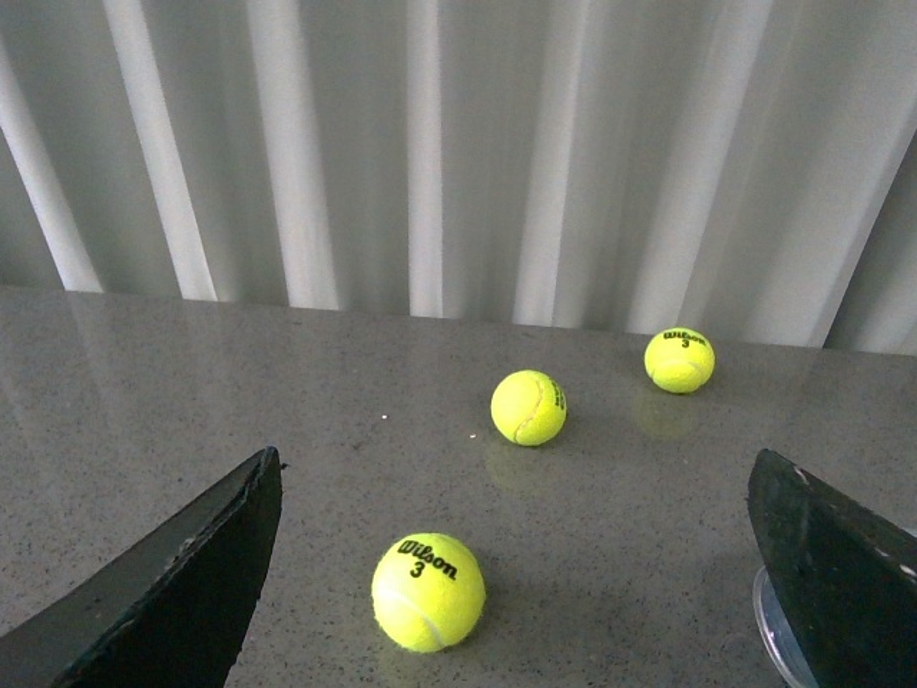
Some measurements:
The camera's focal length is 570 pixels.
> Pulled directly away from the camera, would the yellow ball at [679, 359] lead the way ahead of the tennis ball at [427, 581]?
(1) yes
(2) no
1
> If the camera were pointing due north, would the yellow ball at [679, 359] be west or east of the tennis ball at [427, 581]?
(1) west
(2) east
2
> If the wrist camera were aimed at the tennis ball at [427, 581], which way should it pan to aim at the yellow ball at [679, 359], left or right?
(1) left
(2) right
2
